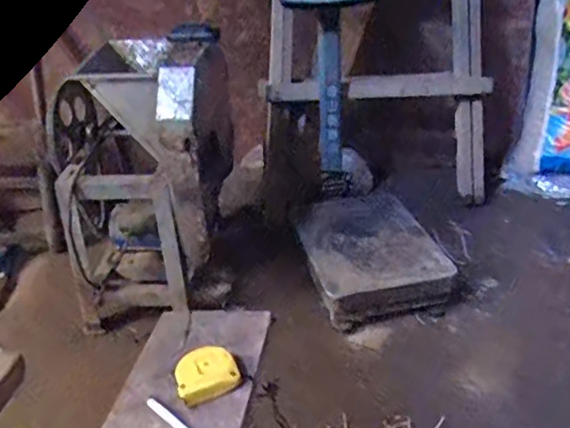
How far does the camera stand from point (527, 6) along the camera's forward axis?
5.506 feet

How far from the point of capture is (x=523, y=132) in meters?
1.709

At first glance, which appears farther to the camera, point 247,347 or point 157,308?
point 157,308

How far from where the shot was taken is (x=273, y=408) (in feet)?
3.489

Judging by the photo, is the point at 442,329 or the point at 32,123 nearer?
the point at 442,329

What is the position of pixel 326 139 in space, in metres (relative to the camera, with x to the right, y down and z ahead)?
(0.115, -0.206, 1.575)

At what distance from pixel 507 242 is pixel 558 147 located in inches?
12.86

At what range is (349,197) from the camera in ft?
5.108

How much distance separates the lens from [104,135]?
1.336m

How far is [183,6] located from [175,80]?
66.0 cm

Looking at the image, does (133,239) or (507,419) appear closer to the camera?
(507,419)

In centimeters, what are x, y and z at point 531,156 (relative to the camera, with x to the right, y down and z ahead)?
(77.0, -17.8, 174.3)

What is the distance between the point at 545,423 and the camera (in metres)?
1.207

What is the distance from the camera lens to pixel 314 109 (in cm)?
157.1

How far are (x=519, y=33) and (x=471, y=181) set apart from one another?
1.560 ft

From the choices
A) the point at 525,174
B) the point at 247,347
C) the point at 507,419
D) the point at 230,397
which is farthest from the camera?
the point at 525,174

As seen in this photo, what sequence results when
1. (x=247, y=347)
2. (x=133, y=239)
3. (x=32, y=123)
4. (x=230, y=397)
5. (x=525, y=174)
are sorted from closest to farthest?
(x=230, y=397) → (x=247, y=347) → (x=133, y=239) → (x=32, y=123) → (x=525, y=174)

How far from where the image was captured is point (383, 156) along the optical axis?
1673mm

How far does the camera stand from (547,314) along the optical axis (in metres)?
1.332

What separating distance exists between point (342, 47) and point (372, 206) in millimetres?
433

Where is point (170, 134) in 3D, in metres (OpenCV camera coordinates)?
(-0.218, -0.151, 1.087)

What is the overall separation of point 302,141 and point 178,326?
1026mm

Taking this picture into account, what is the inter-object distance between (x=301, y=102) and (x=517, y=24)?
713 millimetres
